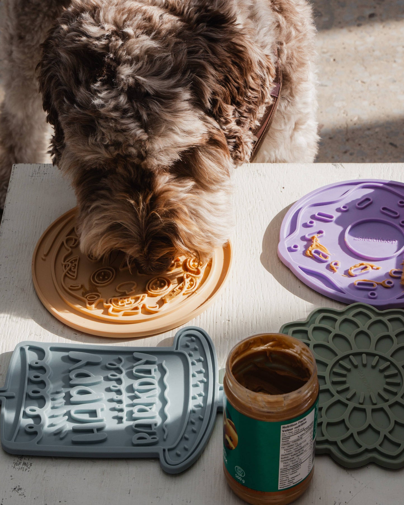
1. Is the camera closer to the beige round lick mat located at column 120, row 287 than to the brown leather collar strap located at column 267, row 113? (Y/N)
Y.
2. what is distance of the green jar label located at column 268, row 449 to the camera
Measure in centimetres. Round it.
66 centimetres.
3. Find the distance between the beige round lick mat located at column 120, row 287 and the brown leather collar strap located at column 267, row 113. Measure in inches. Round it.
12 inches.
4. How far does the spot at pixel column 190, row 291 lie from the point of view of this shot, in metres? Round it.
0.88 metres.
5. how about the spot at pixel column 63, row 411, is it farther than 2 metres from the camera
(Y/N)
N.
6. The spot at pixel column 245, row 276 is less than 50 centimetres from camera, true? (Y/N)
N.
